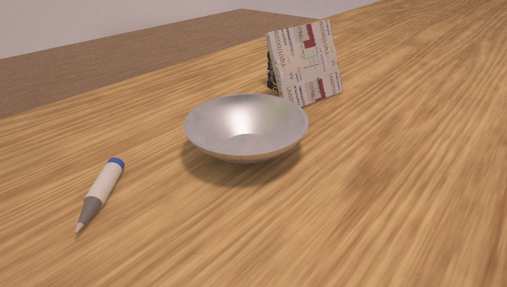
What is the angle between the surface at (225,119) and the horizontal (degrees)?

41

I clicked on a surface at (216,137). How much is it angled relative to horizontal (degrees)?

36

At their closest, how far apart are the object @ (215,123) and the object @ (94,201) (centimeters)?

7.2

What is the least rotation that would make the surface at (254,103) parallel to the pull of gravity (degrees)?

36

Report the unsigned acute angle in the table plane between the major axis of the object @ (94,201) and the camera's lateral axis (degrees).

89

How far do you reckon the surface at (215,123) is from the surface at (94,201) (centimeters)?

15.3

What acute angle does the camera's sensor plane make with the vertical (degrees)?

34

